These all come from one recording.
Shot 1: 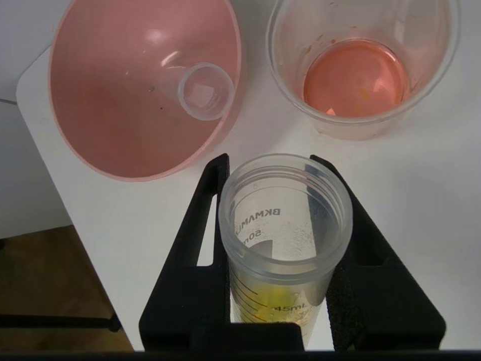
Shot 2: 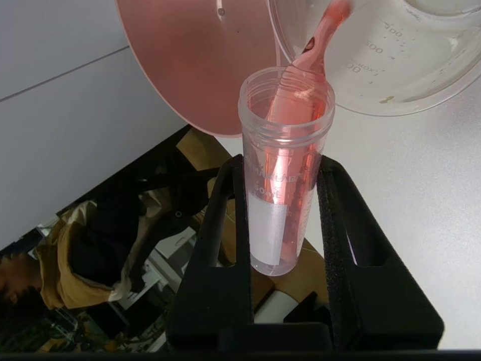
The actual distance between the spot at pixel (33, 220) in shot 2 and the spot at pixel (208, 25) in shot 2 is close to 50 centimetres.
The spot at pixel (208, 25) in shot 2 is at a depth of 27 centimetres.
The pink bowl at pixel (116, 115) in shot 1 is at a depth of 27 centimetres.
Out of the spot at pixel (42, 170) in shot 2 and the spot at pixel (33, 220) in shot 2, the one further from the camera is the spot at pixel (33, 220) in shot 2.
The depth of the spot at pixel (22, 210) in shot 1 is 62 centimetres.
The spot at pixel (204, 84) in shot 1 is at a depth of 27 centimetres.
